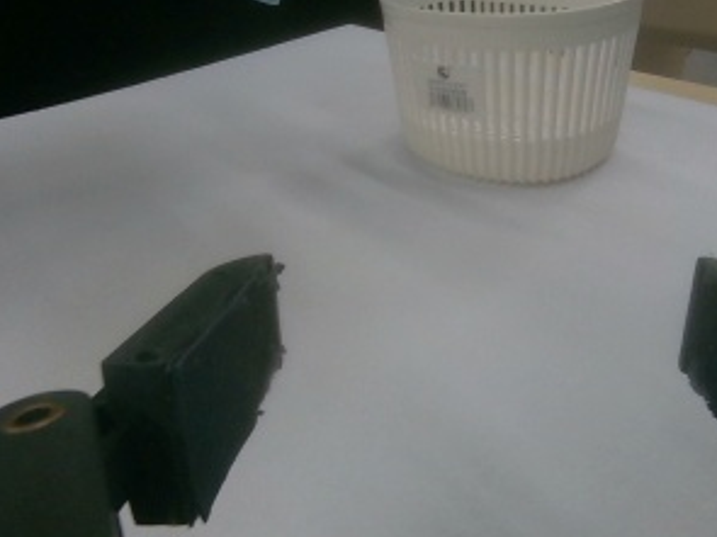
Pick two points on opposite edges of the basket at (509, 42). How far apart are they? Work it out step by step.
Physical size ≈ 14.2 cm
Edge pixels: (393, 67), (629, 72)
Apparent size = sqrt((629 - 393)^2 + (72 - 67)^2) = 236 px
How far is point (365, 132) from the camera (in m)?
0.411
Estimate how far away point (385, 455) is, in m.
0.190
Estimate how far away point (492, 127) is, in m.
0.312
